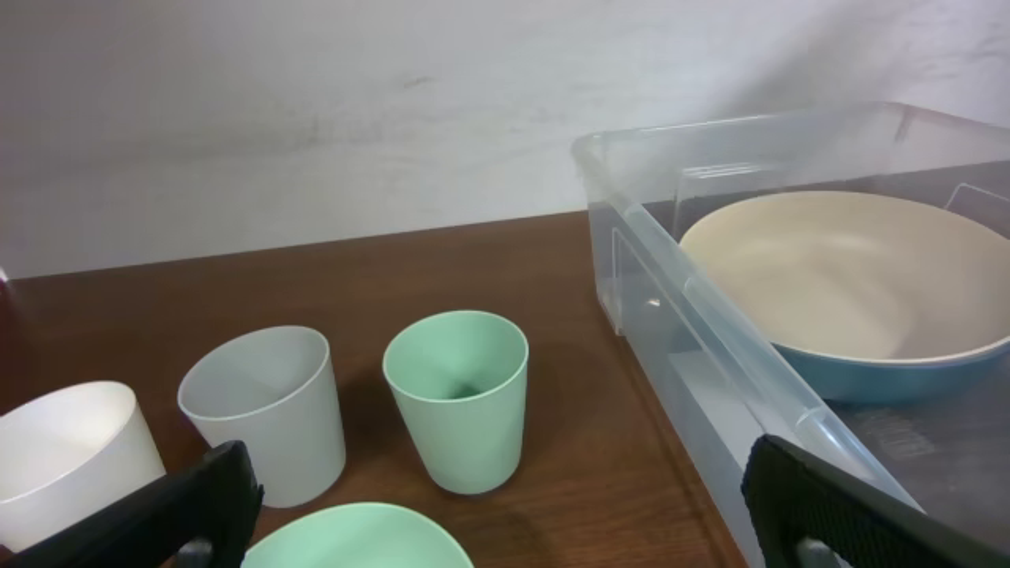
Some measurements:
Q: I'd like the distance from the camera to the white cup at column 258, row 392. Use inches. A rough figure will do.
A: 12 in
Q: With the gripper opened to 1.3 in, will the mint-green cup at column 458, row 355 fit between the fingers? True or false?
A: false
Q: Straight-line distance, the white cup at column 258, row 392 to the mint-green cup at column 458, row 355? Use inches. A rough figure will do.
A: 5 in
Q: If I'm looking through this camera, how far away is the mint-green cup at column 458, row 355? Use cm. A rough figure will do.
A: 31 cm
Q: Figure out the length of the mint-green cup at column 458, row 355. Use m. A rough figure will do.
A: 0.10 m
